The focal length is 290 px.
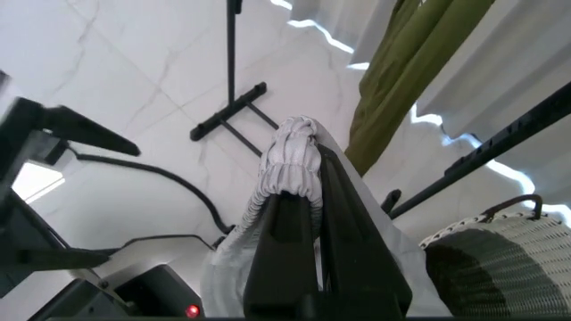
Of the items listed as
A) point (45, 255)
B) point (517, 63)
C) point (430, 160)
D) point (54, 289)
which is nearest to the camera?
point (45, 255)

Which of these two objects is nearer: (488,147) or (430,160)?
(488,147)

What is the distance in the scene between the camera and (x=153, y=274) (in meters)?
0.640

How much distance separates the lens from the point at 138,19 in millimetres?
1352

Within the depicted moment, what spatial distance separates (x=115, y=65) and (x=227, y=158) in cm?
63.6

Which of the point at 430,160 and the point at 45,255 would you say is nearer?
the point at 45,255

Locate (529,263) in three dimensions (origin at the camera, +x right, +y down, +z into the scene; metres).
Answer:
(0.661, 0.276, 0.766)

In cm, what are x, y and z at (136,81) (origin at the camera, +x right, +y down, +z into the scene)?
(-60.3, -32.7, 118.2)

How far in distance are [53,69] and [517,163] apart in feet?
6.396

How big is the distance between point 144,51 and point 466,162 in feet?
4.239

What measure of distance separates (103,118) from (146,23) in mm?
562

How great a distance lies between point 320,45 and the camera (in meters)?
1.479

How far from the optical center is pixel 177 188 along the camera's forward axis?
1004 mm

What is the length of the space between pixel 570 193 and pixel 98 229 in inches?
68.60

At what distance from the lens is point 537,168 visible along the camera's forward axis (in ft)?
3.917

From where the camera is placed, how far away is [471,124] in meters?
1.215

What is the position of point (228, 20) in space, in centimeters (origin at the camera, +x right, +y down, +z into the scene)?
(-15.8, -40.7, 83.0)

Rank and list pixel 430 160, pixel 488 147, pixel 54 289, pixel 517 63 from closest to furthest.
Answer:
pixel 54 289 → pixel 488 147 → pixel 517 63 → pixel 430 160

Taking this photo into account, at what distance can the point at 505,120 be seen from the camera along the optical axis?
1.169 m

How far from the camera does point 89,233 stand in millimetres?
888

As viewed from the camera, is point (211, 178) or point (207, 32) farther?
point (207, 32)

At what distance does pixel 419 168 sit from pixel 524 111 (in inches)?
16.84

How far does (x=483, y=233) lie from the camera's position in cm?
77.2
